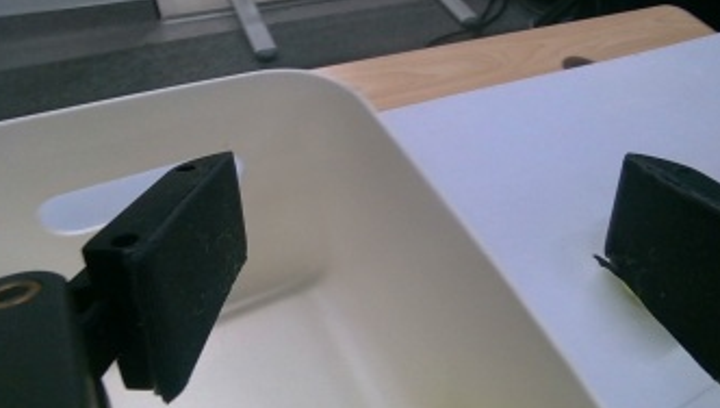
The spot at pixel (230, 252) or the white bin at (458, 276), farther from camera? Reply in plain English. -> The white bin at (458, 276) is the more distant one.
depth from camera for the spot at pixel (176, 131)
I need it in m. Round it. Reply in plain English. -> It's roughly 0.20 m from the lens.
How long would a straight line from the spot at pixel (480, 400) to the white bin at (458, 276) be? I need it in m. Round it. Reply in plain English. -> Roughly 0.05 m in a straight line.
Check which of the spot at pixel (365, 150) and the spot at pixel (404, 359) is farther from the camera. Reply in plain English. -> The more distant is the spot at pixel (404, 359).
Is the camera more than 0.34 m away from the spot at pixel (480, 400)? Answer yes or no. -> No
